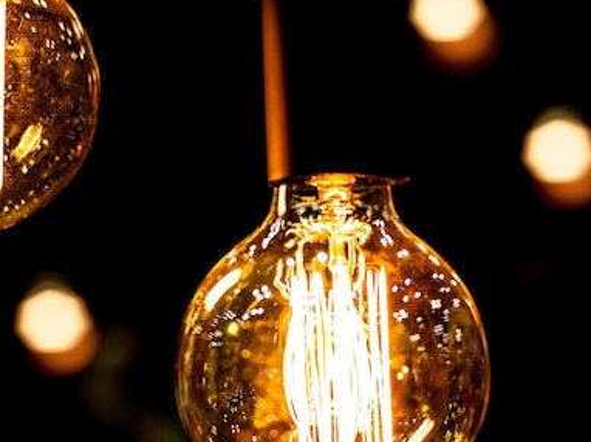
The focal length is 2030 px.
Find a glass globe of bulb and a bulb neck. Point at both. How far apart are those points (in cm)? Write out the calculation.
Glass globe of bulb: pixel (333, 359), depth ≈ 64.0 cm
Bulb neck: pixel (334, 197), depth ≈ 67.1 cm
Difference in the image plane ≈ 5.2 cm
Depth difference = 67.1 - 64.0 = 3.1 cm
Straight-line distance = sqrt(difference in the image plane^2 + depth difference^2) = sqrt(5.2^2 + 3.1^2) = 6.1 cm
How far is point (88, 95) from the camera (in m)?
0.647
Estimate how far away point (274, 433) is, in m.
0.637
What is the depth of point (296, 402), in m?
0.637
